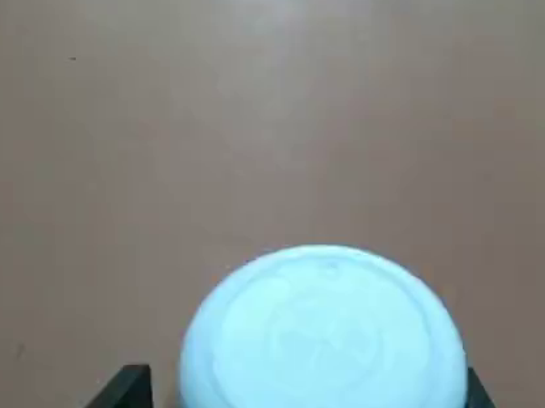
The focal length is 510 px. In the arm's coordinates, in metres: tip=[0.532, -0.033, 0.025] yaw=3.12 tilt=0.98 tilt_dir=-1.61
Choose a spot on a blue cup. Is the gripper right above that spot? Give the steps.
Blue cup: at (326, 360)
Spot straight below the gripper: (302, 374)
Error right in the picture ≈ 0.008 m
Error up in the picture ≈ -0.028 m (measured parallel to the ground, though from here the point appears above the landing spot)
Picture right, in the arm's axes = (cos(yaw), sin(yaw)) = (cos(3.12), sin(3.12)) = (-1.000, 0.022)
Picture up, in the arm's axes = (-sin(yaw), cos(yaw)) = (-0.022, -1.000)
Move = error right * picture right + error up * picture up = 0.008 * (-1.000, 0.022) + (-0.028) * (-0.022, -1.000) = (-0.007, 0.028) m
Goal = tip + move = (0.532, -0.033) + (-0.007, 0.028) = (0.525, -0.005) m
Distance to move = sqrt((-0.007)^2 + 0.028^2) = 0.029 m
Lined up (within 0.02 m)? 0.029 >= 0.02, so no
